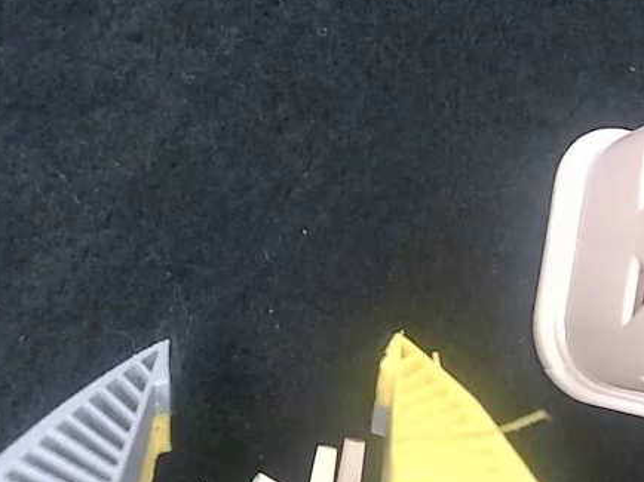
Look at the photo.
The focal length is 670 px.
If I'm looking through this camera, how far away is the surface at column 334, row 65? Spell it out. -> Seventeen centimetres
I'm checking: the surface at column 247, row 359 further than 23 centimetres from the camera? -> No
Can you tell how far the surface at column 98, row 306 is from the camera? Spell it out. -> Fourteen centimetres
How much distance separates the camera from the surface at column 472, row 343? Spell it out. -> Seventeen centimetres
